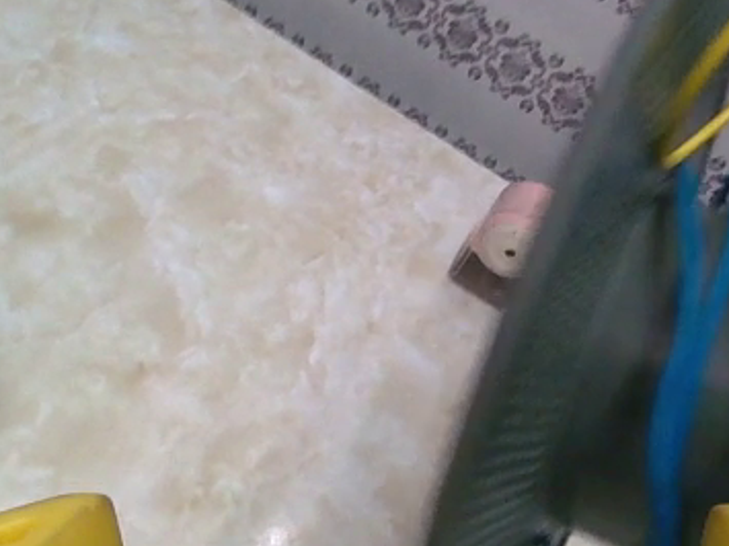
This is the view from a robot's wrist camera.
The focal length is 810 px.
Q1. For my depth test, please say which of the point at (x=183, y=261) and the point at (x=29, y=464) is the farther object.
A1. The point at (x=183, y=261) is deeper.

Q2. How far does the point at (x=442, y=237) lie from the point of view of this shot? (Unit: cm)
A2. Looks like 68.4 centimeters.

Q3. does the camera sit more than 39 centimeters from the point at (x=255, y=427)
Write 1 for yes and 0 for no.
A3. 1

Q4. How far is the point at (x=208, y=230) from where the picture was taken? (Unit: cm)
A4. The point at (x=208, y=230) sits about 59.6 centimeters away.

Q5. Checking: how far is the point at (x=255, y=427) from the point at (x=684, y=313)? (Unit: cm)
A5. Straight line: 38.8 centimeters.

Q6. I'd like the distance from the camera to the point at (x=64, y=185). (Unit: cm)
A6. About 57.5 centimeters.

Q7. How far away from the viewer does the point at (x=684, y=313) sit? (Unit: cm)
A7. The camera is 15.6 centimeters from the point at (x=684, y=313).

Q8. How far does the point at (x=208, y=230) sit from the point at (x=442, y=237)? (Unit: cm)
A8. ~20.0 centimeters

